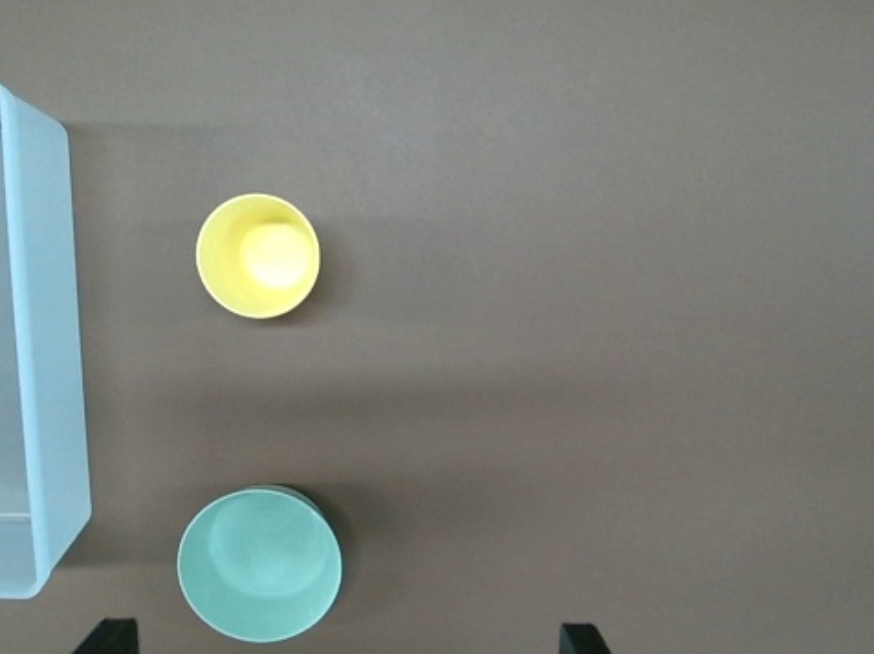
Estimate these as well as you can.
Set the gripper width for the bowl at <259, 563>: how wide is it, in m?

Around 0.121 m across.

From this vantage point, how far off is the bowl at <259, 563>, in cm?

Roughly 57.0 cm from the viewpoint.

